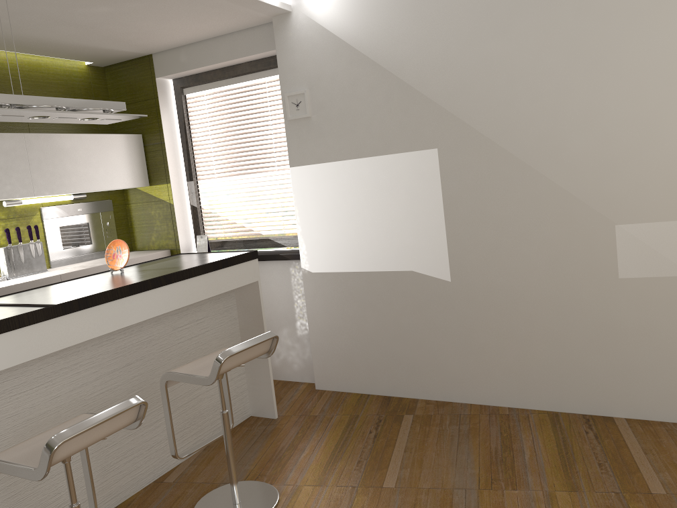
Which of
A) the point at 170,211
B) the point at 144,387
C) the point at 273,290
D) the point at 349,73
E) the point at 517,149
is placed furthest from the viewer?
the point at 170,211

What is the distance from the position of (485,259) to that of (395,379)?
3.50 ft

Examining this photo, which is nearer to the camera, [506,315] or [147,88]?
[506,315]

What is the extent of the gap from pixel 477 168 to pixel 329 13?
1.41 m

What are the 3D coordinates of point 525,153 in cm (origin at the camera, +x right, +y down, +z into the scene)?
(108, -58, 344)

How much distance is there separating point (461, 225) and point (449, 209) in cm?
13

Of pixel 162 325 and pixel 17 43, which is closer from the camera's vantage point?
pixel 162 325

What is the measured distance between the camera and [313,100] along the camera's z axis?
403cm

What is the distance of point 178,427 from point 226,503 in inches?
26.6

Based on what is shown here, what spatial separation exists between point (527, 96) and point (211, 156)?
2.61 metres

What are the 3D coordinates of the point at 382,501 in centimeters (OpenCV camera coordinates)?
(21, 118, 283)

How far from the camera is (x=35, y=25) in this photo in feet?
12.0

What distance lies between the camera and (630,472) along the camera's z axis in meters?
2.86

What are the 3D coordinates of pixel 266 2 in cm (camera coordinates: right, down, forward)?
(-45, -158, 373)

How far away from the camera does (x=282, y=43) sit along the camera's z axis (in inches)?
160

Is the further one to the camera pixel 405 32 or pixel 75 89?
pixel 75 89

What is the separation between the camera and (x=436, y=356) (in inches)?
154

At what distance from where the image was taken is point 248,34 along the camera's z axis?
170 inches

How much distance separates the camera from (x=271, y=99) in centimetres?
455

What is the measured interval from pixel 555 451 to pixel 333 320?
1720 mm

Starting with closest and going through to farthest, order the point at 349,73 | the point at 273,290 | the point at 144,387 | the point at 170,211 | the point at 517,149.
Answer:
the point at 144,387 → the point at 517,149 → the point at 349,73 → the point at 273,290 → the point at 170,211

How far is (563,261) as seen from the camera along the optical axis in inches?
135

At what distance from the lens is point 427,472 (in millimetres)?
3054
